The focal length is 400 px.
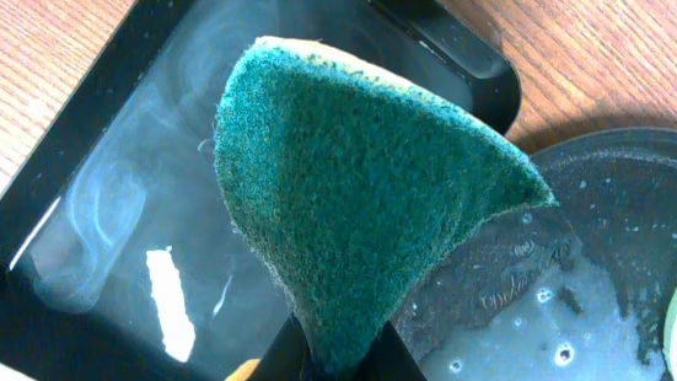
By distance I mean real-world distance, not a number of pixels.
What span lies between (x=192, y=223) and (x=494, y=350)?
0.22 meters

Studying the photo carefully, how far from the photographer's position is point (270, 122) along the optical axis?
6.8 cm

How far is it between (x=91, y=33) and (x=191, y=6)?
5.6 cm

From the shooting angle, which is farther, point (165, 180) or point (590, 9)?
point (590, 9)

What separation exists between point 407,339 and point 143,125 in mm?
212

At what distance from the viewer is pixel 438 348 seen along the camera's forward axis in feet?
0.89

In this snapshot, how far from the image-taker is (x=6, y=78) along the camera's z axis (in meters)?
0.21

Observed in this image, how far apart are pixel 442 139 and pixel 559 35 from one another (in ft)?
0.80

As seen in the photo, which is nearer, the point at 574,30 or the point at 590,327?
the point at 574,30

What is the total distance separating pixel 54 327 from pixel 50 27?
16.6cm

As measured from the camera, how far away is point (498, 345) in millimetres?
278

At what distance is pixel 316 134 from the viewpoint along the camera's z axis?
0.07 metres

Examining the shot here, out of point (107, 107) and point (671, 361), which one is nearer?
point (107, 107)

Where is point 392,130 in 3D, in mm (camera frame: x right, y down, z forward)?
(9, -10, 68)

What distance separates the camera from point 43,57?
0.21 m

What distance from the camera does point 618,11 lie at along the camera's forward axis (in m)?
0.26

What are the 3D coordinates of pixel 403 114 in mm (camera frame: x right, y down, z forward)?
(11, -13, 69)

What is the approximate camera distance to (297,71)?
67mm

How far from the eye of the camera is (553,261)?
27.6cm

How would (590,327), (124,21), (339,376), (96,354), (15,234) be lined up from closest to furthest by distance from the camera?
1. (339,376)
2. (124,21)
3. (15,234)
4. (96,354)
5. (590,327)

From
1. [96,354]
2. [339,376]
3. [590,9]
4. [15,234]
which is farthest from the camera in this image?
[590,9]

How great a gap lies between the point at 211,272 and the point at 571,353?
0.846 feet

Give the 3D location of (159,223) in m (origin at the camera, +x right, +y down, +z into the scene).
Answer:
(-0.105, 0.019, 0.233)
